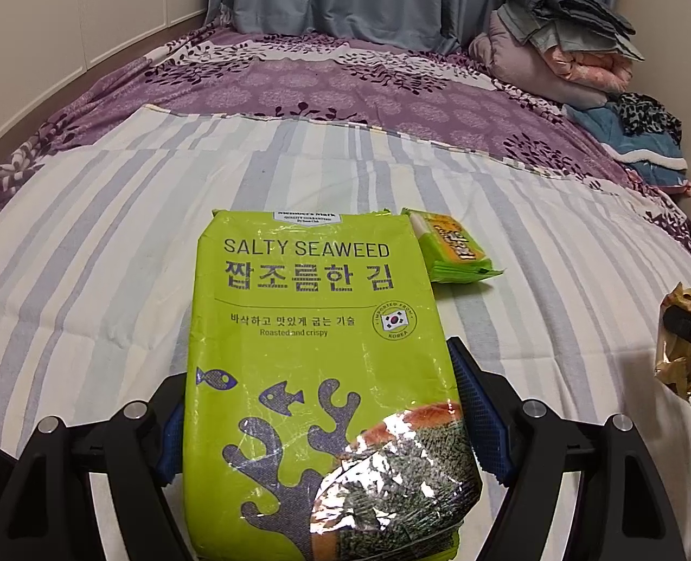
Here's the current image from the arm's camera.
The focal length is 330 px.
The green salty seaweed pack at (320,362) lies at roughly 9.4 centimetres from the camera.
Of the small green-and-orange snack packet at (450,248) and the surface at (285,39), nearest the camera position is the small green-and-orange snack packet at (450,248).
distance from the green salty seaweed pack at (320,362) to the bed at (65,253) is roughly 27.3 centimetres
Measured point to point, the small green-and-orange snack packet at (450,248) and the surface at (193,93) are 66.8 centimetres apart.
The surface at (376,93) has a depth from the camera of 70.0 centimetres.
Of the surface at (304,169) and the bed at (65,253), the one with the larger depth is the surface at (304,169).
